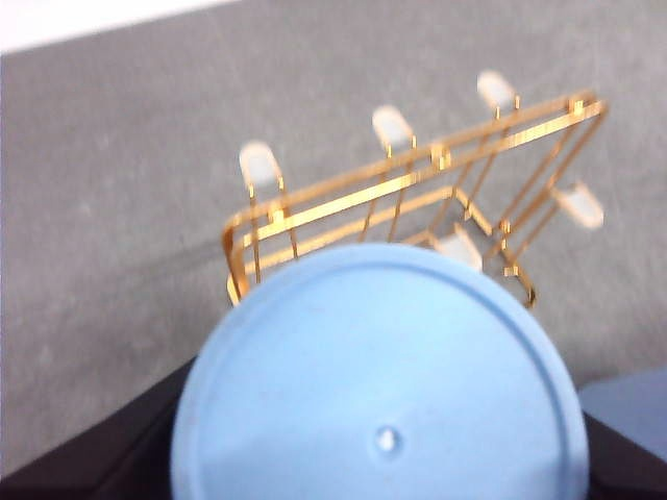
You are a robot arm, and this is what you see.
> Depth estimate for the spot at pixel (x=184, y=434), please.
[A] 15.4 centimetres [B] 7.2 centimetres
[B] 7.2 centimetres
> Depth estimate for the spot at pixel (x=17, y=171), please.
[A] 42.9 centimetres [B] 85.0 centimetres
[A] 42.9 centimetres
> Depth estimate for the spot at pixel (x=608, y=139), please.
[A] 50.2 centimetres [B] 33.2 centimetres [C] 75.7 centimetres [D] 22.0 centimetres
[A] 50.2 centimetres
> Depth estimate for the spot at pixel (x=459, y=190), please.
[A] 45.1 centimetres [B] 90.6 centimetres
[A] 45.1 centimetres
